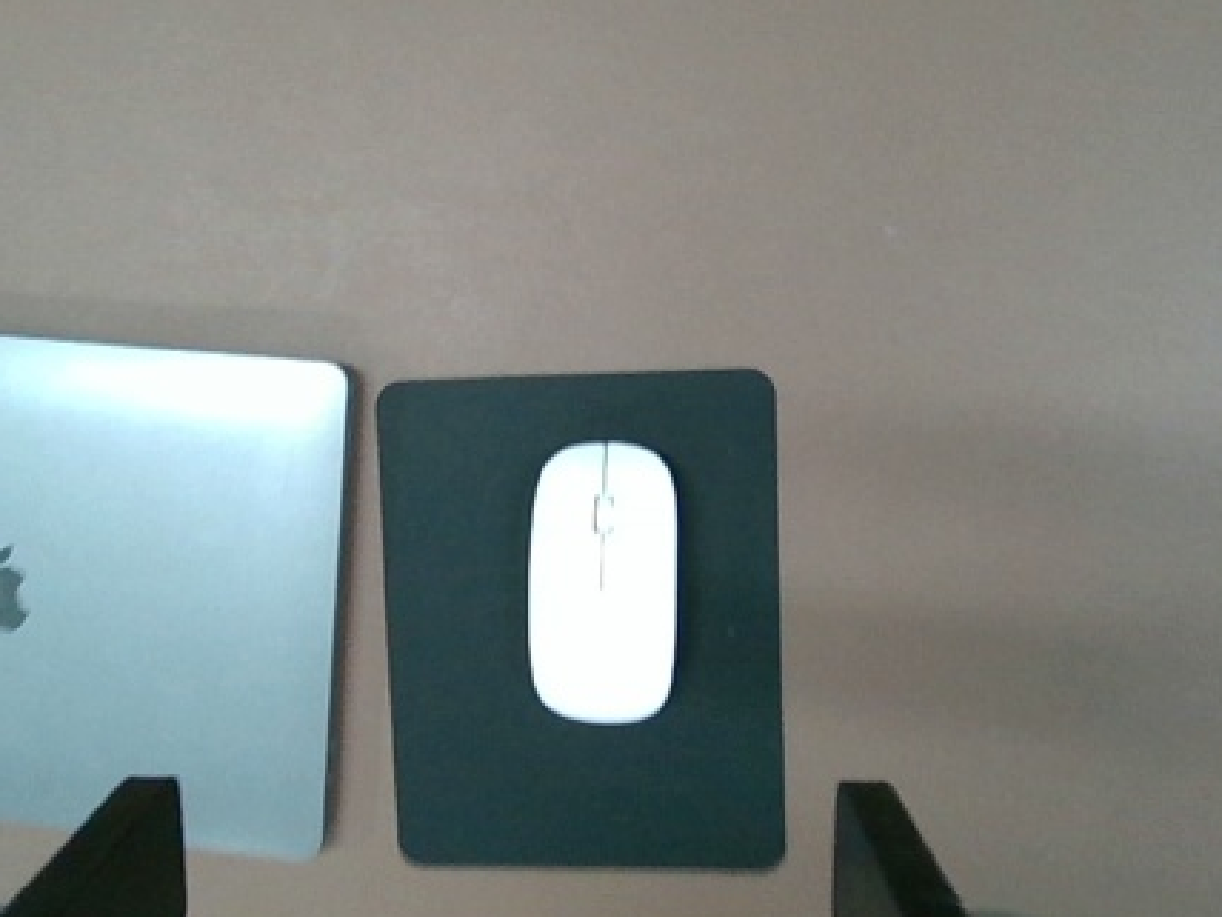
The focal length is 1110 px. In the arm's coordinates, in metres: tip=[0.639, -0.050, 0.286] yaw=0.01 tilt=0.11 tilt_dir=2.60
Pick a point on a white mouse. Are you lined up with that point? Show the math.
White mouse: at (603, 515)
Going straight down, the gripper lands at: (617, 558)
Gap right in the image ≈ -0.005 m
Gap up in the image ≈ 0.017 m
Image right, in the arm's axes = (cos(yaw), sin(yaw)) = (cos(0.01), sin(0.01)) = (1.000, 0.010)
Image up, in the arm's axes = (-sin(yaw), cos(yaw)) = (-0.010, 1.000)
Move = gap right * image right + gap up * image up = -0.005 * (1.000, 0.010) + 0.017 * (-0.010, 1.000) = (-0.005, 0.017) m
New position = tip + move = (0.639, -0.050) + (-0.005, 0.017) = (0.634, -0.033) m
Length of the move = sqrt((-0.005)^2 + 0.017^2) = 0.018 m
Lined up (within 0.02 m)? 0.018 < 0.02, so yes
